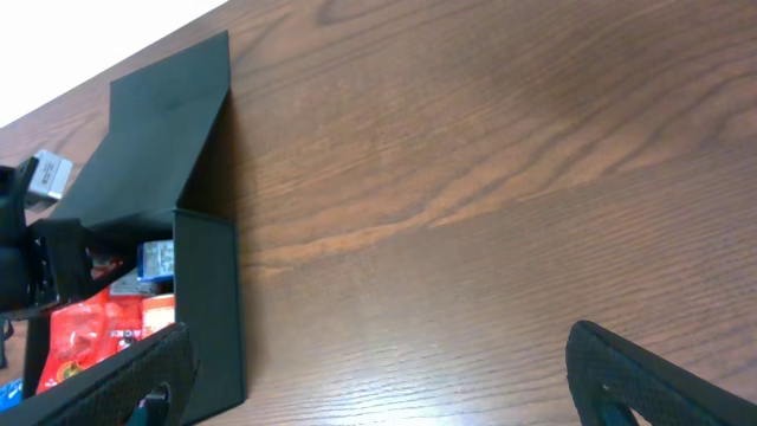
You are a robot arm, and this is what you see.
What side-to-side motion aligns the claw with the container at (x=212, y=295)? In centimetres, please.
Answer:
15.5 centimetres left, more or less.
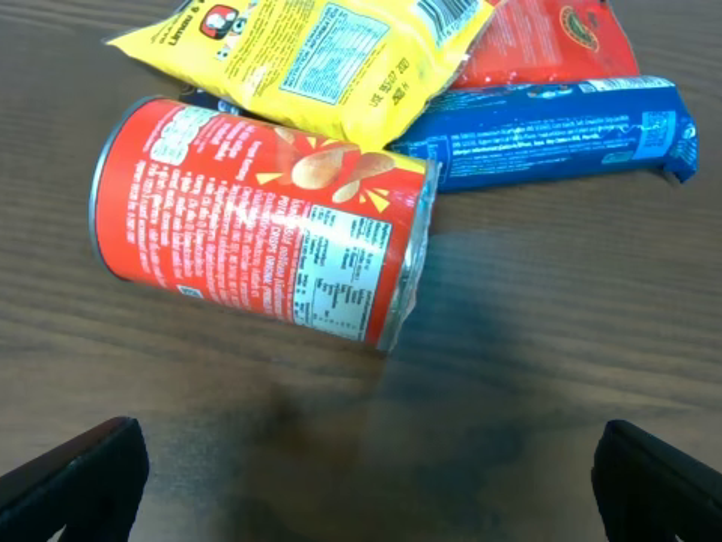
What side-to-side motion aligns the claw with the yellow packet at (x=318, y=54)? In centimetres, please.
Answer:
1.9 centimetres left, more or less.
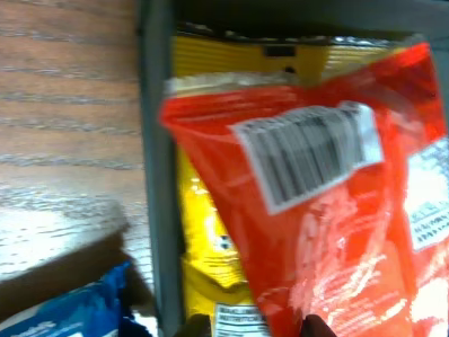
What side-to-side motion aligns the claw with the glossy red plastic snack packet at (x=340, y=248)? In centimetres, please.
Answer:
2.4 centimetres right, more or less.
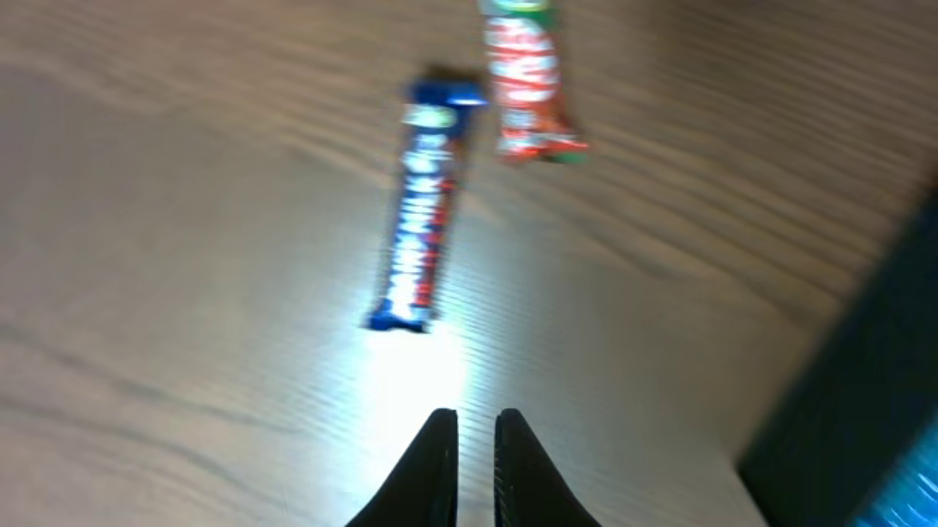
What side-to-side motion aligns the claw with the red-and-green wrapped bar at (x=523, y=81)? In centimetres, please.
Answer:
2.7 centimetres right, more or less.
